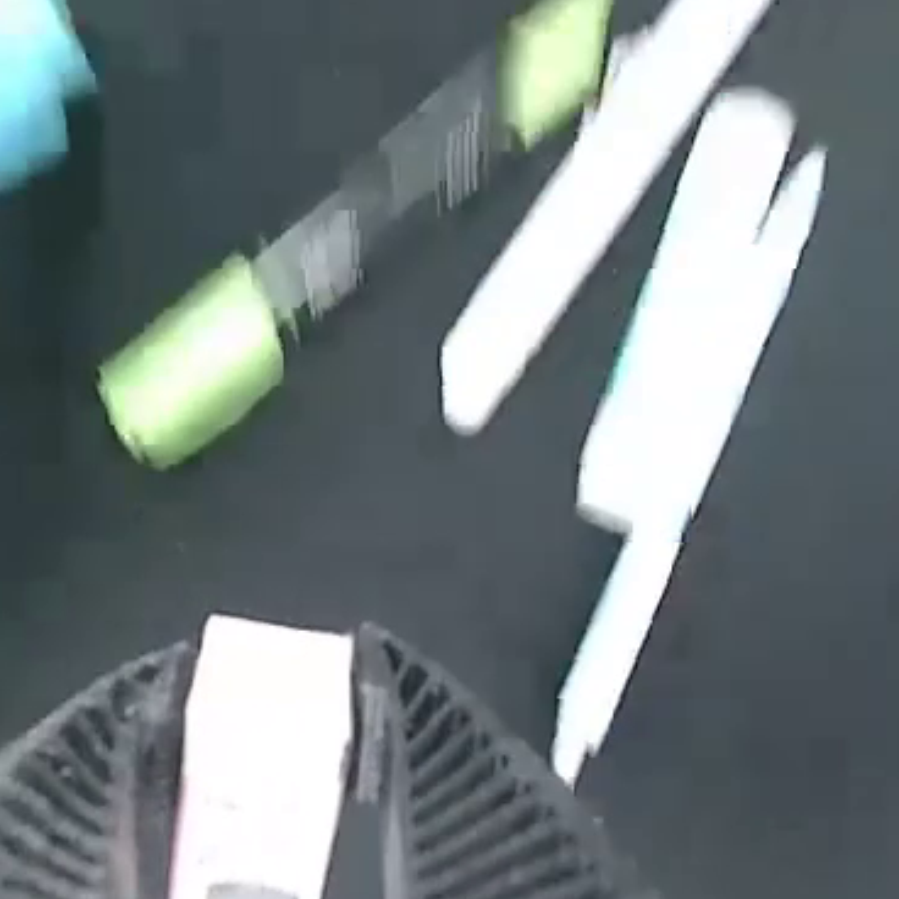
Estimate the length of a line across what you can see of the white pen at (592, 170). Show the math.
Real size: about 1.9 cm
Opposite edges: (567, 153), (636, 200)
Size in the image = sqrt((636 - 567)^2 + (200 - 153)^2) = 83 px
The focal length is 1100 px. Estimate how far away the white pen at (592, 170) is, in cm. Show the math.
Distance = focal length * real size / size in the image = 1100 * 1.9 / 83 = 25.2 cm
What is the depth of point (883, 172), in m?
0.26
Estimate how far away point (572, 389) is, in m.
0.25
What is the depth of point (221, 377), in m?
0.23
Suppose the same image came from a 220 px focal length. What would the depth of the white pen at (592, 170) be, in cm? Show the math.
Distance = focal length * real size / size in the image = 220 * 1.9 / 83 = 5.0 cm
